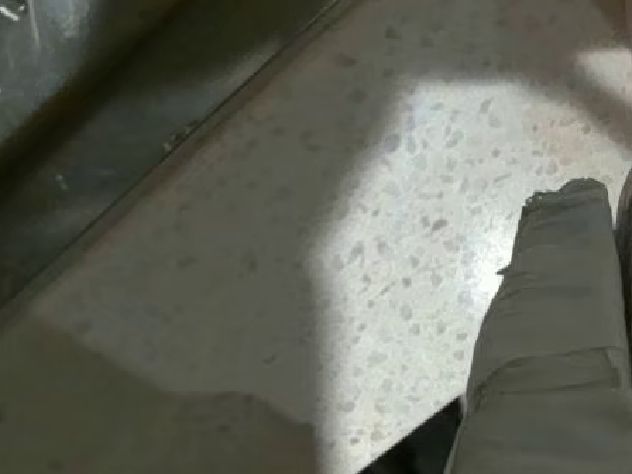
**what is distance of the spot at column 567, row 28 to the camera
(Unit: centimeters)**
21 cm

**What depth would a depth sensor at the camera report for the spot at column 308, row 422 in centimeters?**
26 cm

**Which is further off, the spot at column 114, row 55 or the spot at column 256, row 469?**
the spot at column 114, row 55

**Is distance camera to the spot at column 78, row 394 smaller than 50 cm? True or false?**
true

**If I'm looking through this camera, how far away is the spot at column 181, row 429 in centimeters?**
26 cm

**What depth does the camera see the spot at column 436, row 127 at in centimeters?**
22 cm

**Please compute the straight-line distance between the spot at column 567, row 28 and the spot at column 256, row 469. (Unit: centimeters)**
15 cm

**How distant is the spot at column 308, row 422 from the spot at column 114, row 55 in centimeters?**
23 cm

